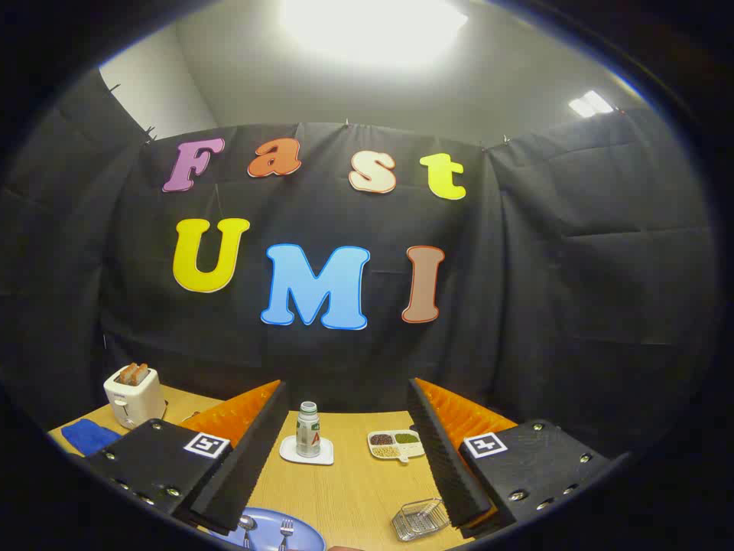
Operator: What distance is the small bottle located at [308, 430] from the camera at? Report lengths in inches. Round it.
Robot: 18 in.
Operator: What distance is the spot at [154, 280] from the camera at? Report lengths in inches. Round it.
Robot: 28 in.
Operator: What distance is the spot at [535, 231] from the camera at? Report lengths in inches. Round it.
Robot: 29 in.
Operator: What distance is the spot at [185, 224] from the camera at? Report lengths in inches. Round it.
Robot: 29 in.
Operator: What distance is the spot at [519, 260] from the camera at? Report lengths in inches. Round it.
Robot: 32 in.
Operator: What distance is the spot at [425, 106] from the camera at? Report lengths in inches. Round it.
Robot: 62 in.
